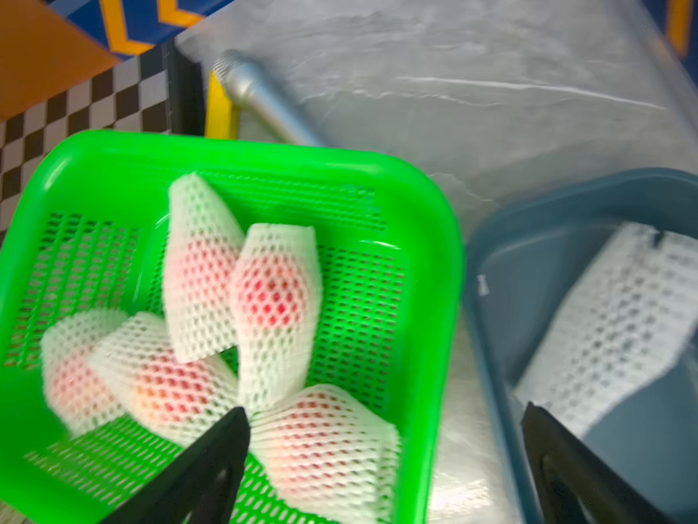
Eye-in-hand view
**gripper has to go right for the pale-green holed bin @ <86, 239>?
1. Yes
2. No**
2. No

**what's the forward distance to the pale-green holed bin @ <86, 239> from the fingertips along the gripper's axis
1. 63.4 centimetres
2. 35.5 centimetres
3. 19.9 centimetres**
3. 19.9 centimetres

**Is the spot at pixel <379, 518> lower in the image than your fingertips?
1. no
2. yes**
2. yes

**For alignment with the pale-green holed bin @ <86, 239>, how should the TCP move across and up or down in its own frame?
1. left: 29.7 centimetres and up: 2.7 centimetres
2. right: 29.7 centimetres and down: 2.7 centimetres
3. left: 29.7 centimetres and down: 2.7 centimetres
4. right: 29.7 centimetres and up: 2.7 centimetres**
3. left: 29.7 centimetres and down: 2.7 centimetres

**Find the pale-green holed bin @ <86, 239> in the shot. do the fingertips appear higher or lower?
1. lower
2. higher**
1. lower

